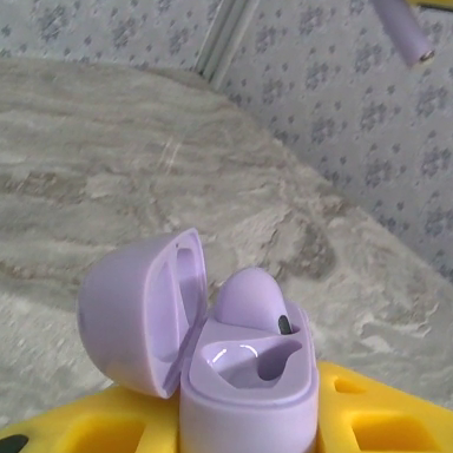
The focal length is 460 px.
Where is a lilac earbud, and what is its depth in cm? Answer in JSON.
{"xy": [250, 299], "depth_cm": 8.5}
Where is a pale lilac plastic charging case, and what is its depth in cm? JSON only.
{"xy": [248, 375], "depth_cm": 7.4}
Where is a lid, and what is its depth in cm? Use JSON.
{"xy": [143, 297], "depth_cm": 6.1}
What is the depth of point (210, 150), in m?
0.58
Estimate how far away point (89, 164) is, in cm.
44.4
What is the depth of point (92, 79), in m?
0.59
